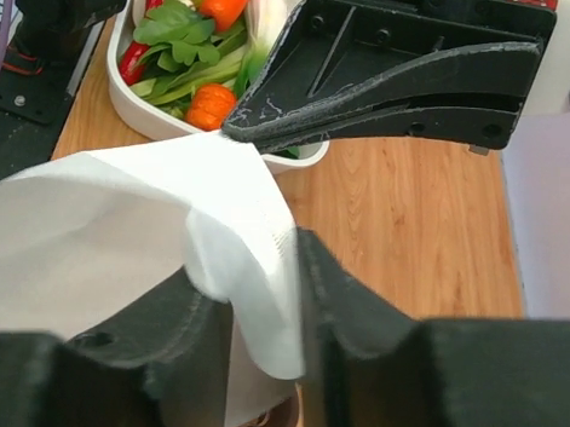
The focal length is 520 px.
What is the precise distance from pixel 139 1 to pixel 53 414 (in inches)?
24.47

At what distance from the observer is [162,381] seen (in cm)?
6.1

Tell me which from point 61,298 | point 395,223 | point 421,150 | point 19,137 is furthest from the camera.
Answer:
point 421,150

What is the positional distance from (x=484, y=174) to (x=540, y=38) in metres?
0.761

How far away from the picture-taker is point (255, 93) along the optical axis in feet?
0.663

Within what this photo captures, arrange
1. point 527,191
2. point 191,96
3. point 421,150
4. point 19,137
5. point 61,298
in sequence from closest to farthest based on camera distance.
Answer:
1. point 61,298
2. point 19,137
3. point 191,96
4. point 421,150
5. point 527,191

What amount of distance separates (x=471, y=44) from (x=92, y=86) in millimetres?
478

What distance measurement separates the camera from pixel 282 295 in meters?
0.125

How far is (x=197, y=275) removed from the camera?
4.26 inches

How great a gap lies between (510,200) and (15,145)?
78.5 cm

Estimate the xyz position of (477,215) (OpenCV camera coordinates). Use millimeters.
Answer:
(311, 3, 856)

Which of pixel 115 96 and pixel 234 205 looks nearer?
pixel 234 205

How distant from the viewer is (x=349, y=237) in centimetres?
69.0

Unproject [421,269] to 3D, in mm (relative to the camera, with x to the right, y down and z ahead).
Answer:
(190, 76, 738)

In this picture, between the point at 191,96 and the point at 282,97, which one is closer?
the point at 282,97

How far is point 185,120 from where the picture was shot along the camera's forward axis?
564 millimetres

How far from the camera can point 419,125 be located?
0.221m

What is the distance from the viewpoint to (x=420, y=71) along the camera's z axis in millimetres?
198

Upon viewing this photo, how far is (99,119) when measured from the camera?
565 millimetres

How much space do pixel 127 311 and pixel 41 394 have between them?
0.054m

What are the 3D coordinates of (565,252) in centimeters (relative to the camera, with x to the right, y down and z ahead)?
(43.0, 5.8, 81.5)

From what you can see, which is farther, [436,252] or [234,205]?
[436,252]
